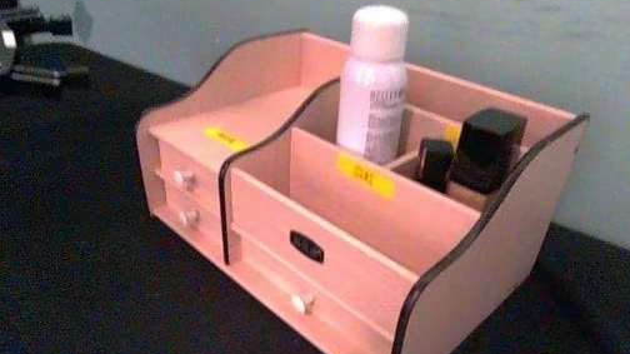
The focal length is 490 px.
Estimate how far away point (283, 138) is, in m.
0.363
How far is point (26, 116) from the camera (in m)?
0.609
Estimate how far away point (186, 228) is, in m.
0.421
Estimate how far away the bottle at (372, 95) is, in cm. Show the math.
Real span ≈ 9.5 cm
Endpoints: (364, 156), (384, 6)
Span in pixels = sqrt((384 - 364)^2 + (156 - 6)^2) = 151 px
Distance = focal length * real span / span in pixels = 490 * 9.5 / 151 = 30.8 cm
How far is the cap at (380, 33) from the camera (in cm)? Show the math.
Real span ≈ 3.5 cm
Endpoints: (380, 5), (380, 60)
Span in pixels = 60 - 5 = 55 px
Distance = focal length * real span / span in pixels = 490 * 3.5 / 55 = 31.2 cm
